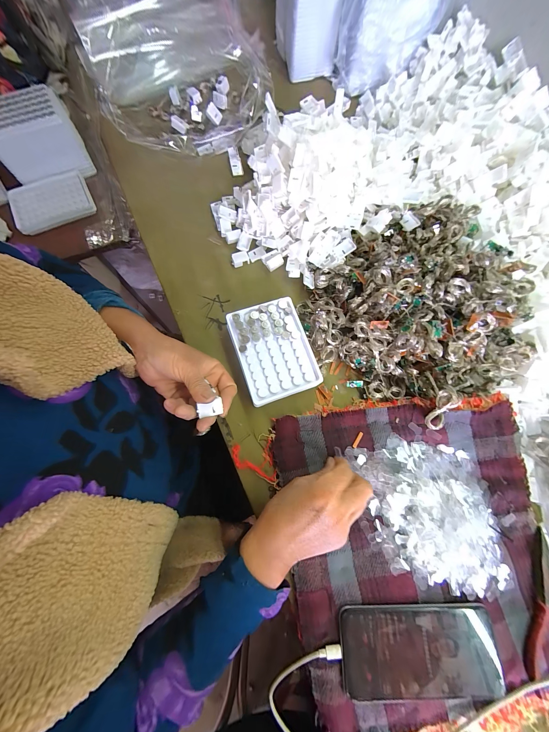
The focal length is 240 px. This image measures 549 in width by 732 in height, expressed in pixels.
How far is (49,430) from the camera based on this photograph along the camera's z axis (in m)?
0.211

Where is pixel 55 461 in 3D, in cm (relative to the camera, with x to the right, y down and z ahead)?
(-18.7, 8.1, 20.8)

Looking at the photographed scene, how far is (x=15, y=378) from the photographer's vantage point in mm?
176

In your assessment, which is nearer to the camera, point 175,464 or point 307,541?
point 307,541

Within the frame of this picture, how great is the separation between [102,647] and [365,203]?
559 mm

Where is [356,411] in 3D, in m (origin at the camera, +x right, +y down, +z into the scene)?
(0.109, 0.060, 0.323)

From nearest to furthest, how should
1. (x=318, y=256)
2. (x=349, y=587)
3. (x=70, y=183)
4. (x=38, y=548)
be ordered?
1. (x=38, y=548)
2. (x=349, y=587)
3. (x=318, y=256)
4. (x=70, y=183)

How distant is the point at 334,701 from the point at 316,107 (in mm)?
699

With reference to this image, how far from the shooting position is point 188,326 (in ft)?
1.184

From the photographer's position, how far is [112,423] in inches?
10.26

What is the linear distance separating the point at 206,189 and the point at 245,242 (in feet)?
0.472

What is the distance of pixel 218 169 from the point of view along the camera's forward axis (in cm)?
43.5

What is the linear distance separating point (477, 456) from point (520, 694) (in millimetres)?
226

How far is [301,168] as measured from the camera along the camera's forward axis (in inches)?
12.54

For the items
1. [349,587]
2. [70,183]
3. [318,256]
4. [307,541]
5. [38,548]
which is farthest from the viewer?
[70,183]

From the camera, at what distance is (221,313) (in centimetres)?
36.7

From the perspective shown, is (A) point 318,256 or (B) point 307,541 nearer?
(B) point 307,541

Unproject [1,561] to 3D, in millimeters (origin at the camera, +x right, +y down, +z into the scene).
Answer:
(-156, 112, 139)

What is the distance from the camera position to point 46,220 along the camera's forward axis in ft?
1.440

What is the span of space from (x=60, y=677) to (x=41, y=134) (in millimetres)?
697

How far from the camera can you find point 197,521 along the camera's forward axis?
39.4 cm

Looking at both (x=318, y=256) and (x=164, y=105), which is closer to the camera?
(x=318, y=256)

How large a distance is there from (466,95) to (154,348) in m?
0.637
